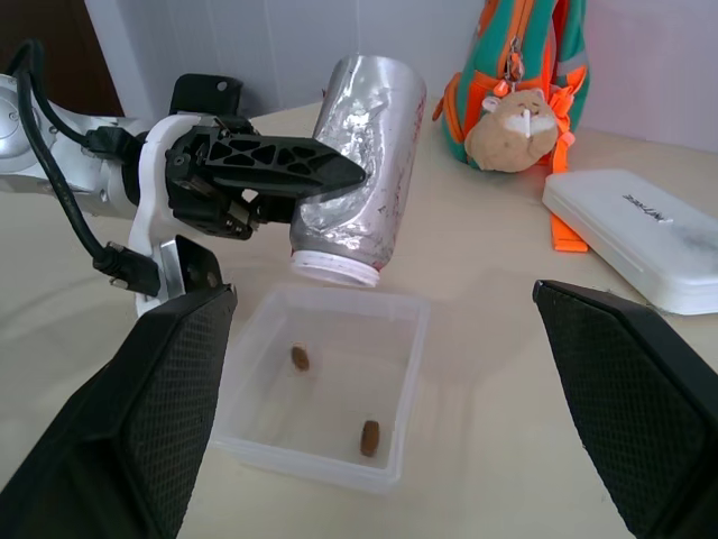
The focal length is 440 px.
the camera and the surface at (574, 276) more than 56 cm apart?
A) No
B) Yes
A)
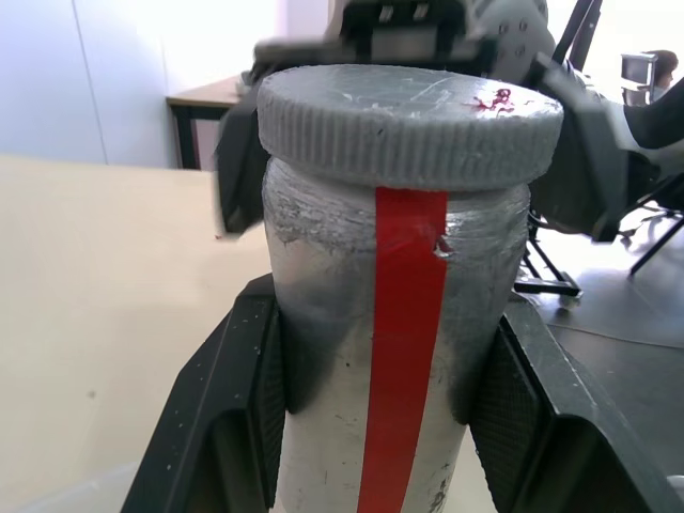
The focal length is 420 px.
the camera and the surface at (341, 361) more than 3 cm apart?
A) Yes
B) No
A)
